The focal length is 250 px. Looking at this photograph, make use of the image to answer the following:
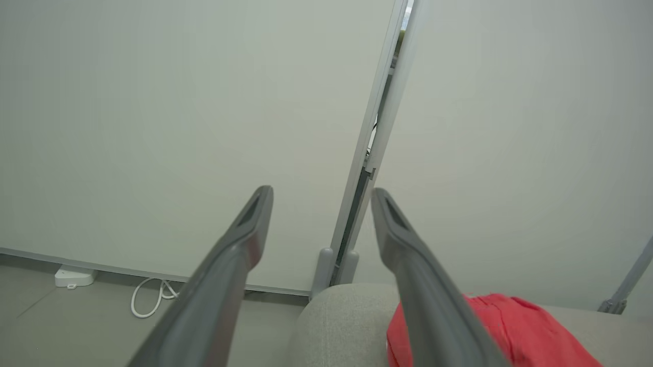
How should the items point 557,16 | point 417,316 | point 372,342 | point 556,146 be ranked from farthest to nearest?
point 556,146
point 557,16
point 372,342
point 417,316

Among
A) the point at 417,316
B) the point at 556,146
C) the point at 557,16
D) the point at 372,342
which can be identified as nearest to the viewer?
the point at 417,316

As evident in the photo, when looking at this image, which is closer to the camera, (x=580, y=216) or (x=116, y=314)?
(x=116, y=314)

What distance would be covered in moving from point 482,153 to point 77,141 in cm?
103.9

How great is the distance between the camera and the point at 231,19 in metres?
0.53

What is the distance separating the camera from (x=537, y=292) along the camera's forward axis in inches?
34.70

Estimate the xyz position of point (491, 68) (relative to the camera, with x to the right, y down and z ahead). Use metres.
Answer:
(0.413, -0.283, 0.607)

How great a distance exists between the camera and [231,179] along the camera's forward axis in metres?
0.65

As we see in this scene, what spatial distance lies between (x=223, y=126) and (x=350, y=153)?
322 mm

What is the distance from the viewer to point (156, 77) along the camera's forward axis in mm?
555

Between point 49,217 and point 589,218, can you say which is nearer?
point 49,217

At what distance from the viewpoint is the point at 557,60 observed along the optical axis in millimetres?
609

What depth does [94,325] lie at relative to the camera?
601mm

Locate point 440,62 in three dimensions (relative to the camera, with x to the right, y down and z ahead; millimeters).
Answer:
(277, -287, 594)

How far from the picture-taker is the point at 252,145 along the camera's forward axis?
2.046ft

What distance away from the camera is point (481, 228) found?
763 mm

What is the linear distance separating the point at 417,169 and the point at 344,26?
1.314 ft

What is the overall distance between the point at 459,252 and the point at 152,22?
3.344 feet

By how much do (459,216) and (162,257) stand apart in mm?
874

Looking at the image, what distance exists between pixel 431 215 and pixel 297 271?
0.44 meters

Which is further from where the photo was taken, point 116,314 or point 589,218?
point 589,218

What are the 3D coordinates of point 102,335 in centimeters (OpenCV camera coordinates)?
(-55.1, 38.1, 58.3)

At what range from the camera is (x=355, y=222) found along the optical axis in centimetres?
72.1
